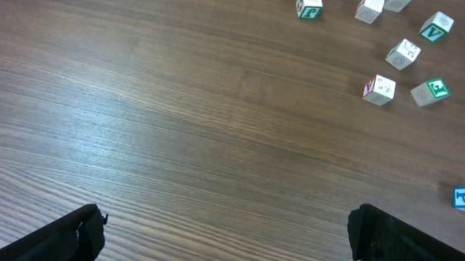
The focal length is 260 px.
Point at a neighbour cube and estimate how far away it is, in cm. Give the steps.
Pixel: (433, 91)
Endpoints: (425, 83), (435, 102)
Apparent span = √((435 − 425)² + (102 − 83)²) = 21 px
Actual span ≈ 3.1 cm
Depth = focal length × actual span ÷ apparent span = 260 × 3.1 ÷ 21 = 38.4 cm
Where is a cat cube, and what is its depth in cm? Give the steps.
Pixel: (309, 6)
Endpoints: (296, 5), (322, 5)
Apparent span = 322 − 296 = 26 px
Actual span ≈ 4.1 cm
Depth = focal length × actual span ÷ apparent span = 260 × 4.1 ÷ 26 = 41.0 cm
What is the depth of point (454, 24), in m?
0.474
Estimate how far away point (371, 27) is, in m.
0.449
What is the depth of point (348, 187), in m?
0.355
